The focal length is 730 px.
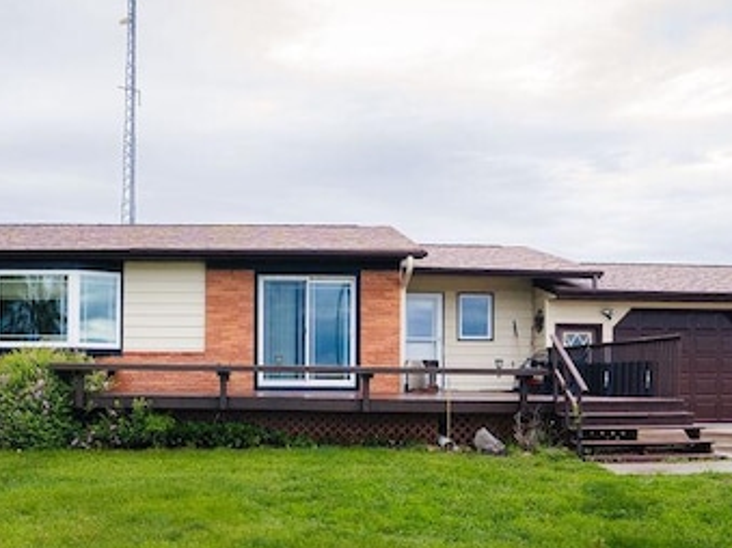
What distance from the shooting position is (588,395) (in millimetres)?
11953

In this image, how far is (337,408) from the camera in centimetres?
1098

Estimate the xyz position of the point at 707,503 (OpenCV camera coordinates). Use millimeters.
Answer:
(3160, 2154, 6872)

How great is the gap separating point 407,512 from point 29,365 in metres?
6.79

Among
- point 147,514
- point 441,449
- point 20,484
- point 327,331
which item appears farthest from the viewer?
point 327,331

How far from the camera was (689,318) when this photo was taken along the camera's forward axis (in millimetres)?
16640

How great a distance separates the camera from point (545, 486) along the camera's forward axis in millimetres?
7661

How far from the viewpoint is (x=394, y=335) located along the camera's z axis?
12756mm

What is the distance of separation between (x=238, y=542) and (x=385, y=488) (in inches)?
95.4

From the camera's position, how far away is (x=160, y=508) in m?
6.32

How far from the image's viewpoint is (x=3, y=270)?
12.4m

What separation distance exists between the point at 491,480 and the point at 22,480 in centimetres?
517

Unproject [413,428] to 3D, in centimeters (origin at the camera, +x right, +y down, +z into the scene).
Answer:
(74, 247, 1152)

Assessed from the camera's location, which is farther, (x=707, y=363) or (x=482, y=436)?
(x=707, y=363)

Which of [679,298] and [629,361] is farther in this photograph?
[679,298]

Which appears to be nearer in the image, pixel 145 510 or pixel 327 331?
pixel 145 510

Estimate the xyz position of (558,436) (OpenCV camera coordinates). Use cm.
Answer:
(294, 253, 1130)

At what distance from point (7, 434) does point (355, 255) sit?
19.8 ft

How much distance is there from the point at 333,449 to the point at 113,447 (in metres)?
3.26

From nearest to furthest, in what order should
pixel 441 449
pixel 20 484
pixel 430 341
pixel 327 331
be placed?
pixel 20 484, pixel 441 449, pixel 327 331, pixel 430 341

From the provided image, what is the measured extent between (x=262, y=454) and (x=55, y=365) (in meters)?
3.53

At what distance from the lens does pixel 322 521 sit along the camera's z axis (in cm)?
605

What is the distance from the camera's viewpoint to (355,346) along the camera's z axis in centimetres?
1275
